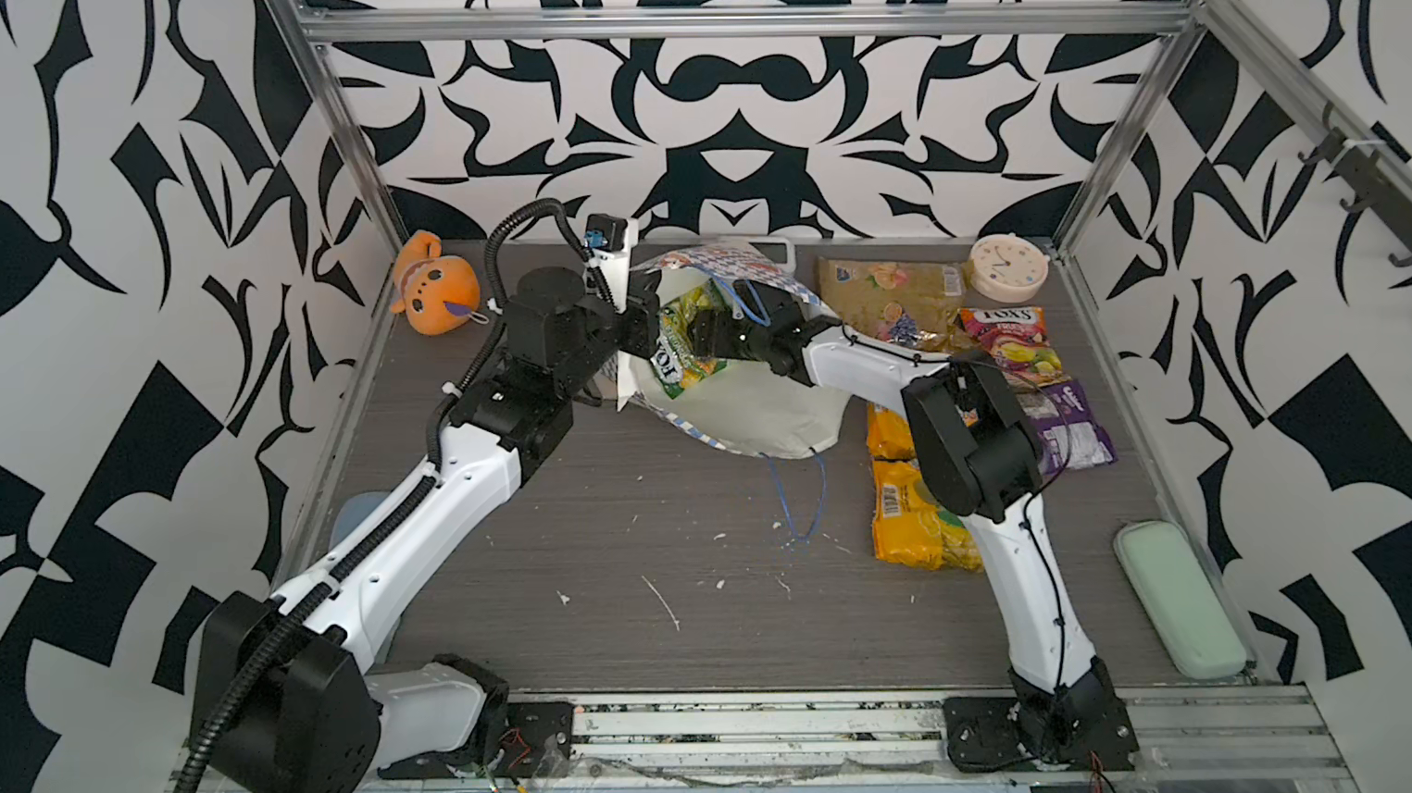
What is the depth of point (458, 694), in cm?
61.8
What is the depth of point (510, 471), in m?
0.55
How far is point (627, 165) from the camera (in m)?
1.15
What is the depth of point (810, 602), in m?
0.85
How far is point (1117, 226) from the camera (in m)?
1.15
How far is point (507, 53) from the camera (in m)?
1.01
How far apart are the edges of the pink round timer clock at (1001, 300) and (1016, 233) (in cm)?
13.4
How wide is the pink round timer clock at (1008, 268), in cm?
12.9
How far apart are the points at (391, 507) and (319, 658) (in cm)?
10.5
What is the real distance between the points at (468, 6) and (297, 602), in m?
0.80
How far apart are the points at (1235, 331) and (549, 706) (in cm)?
93.9
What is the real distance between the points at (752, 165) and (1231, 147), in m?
0.65
